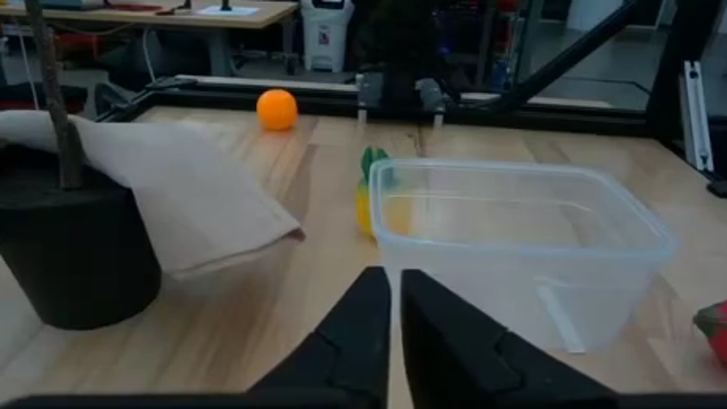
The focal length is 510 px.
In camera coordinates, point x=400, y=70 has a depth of 72.1 cm.
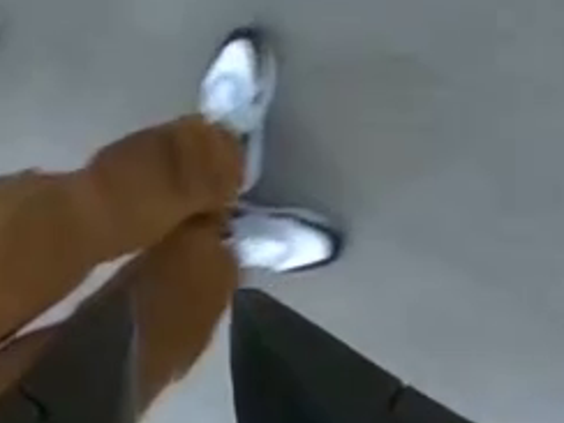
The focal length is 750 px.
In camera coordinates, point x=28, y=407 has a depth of 6.6 cm.
